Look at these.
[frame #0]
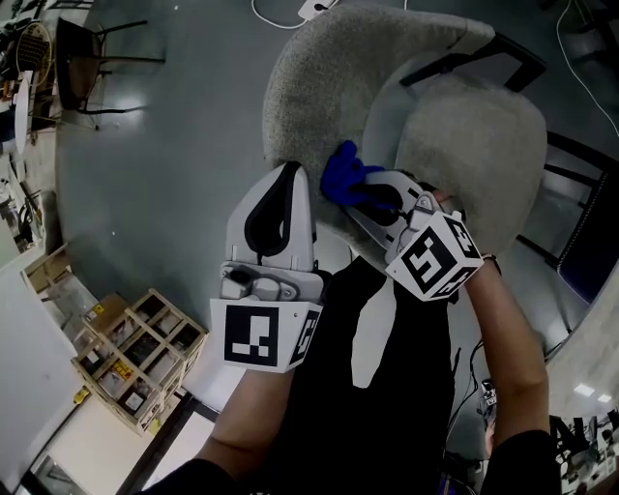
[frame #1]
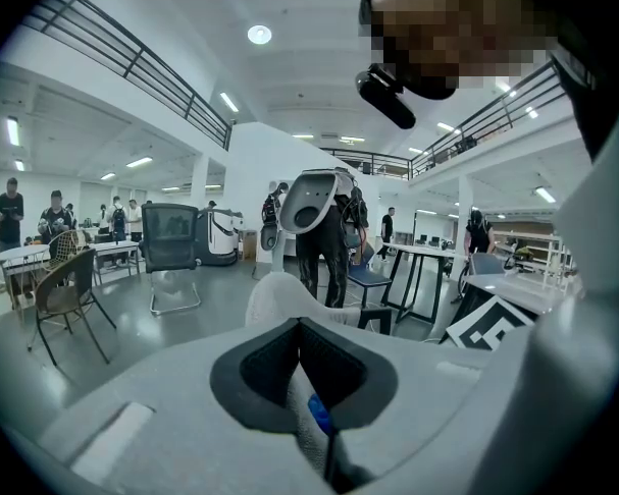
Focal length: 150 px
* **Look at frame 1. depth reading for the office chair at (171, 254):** 1.12 m.
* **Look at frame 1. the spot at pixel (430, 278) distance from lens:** 2.84 m.
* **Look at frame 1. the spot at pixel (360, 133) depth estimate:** 6.30 m.
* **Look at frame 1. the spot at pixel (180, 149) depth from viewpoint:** 2.69 m.
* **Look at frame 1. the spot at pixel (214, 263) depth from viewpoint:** 2.60 m.
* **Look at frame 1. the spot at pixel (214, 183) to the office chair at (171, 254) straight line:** 5.64 m.
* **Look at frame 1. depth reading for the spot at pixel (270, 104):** 4.93 m.
